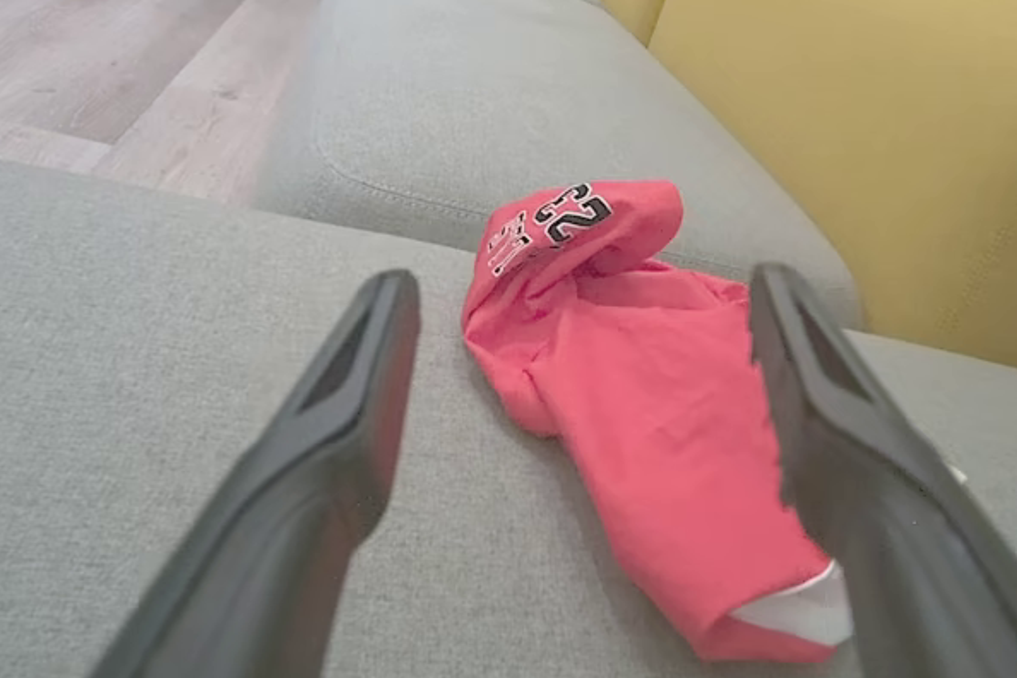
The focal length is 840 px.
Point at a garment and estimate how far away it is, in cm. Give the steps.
Location: (603, 331)
Edge pixels: (520, 201), (835, 643)
Size in the image = sqrt((835 - 520)^2 + (643 - 201)^2) = 543 px
Real size: about 23.3 cm
Distance = focal length * real size / size in the image = 840 * 23.3 / 543 = 36.0 cm
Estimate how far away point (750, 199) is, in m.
0.867
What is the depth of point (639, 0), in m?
1.844
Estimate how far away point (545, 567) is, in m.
0.297
